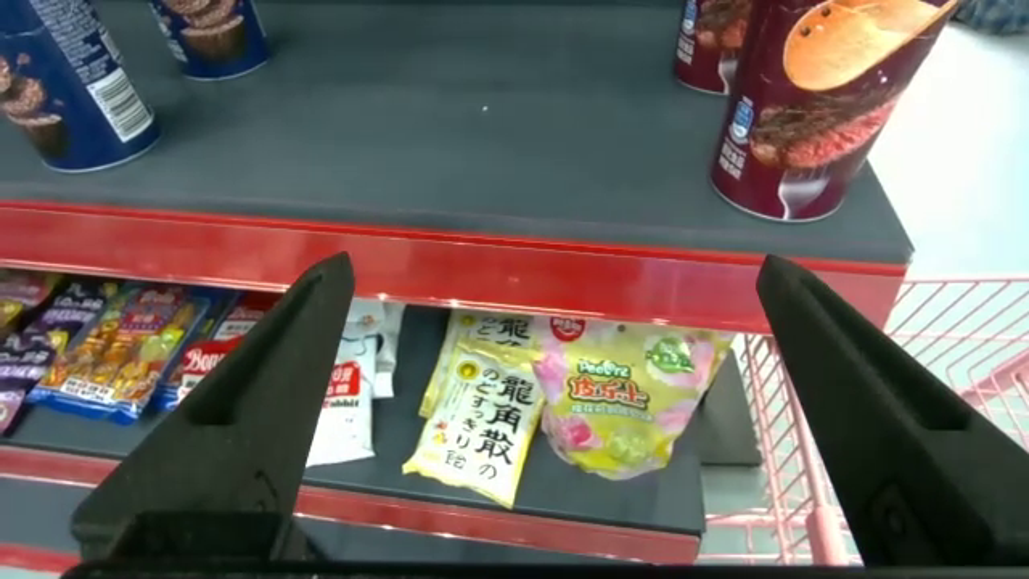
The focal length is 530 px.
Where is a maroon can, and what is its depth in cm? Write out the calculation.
Position in the image: (812, 105)
Opposite edges: (735, 76), (890, 117)
Apparent size = √((890 - 735)² + (117 - 76)²) = 160 px
Actual size ≈ 6.3 cm
Distance from the camera = focal length · actual size / apparent size = 530 · 6.3 / 160 = 20.9 cm
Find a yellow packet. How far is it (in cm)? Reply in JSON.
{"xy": [489, 410], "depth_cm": 62.3}
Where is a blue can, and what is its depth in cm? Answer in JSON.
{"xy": [65, 81], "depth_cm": 27.1}
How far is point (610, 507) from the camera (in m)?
0.57
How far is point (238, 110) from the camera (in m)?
0.35
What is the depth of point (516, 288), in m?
0.27
